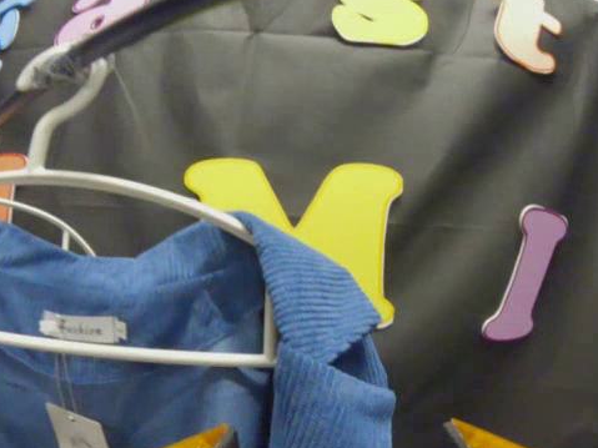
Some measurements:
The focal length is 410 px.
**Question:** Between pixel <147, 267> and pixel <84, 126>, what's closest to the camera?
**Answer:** pixel <147, 267>

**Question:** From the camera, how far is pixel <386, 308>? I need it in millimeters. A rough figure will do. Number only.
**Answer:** 621

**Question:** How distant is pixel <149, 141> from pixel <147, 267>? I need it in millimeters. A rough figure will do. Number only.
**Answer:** 475

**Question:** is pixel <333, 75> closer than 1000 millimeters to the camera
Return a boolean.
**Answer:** true

